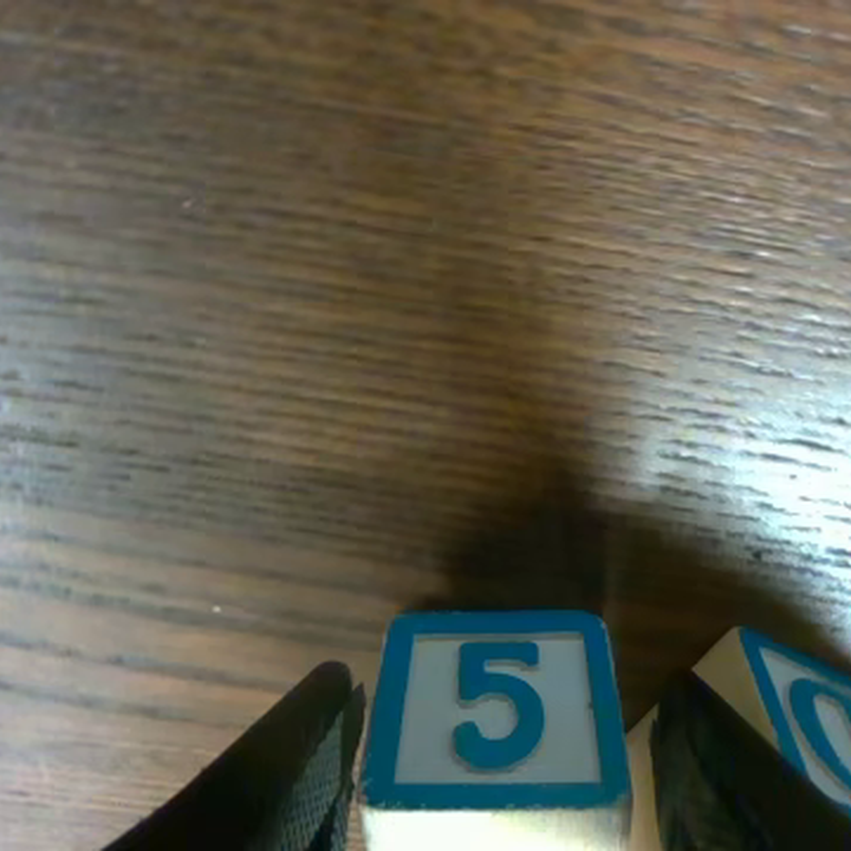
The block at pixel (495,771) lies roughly 0.6 in from the fingertips.
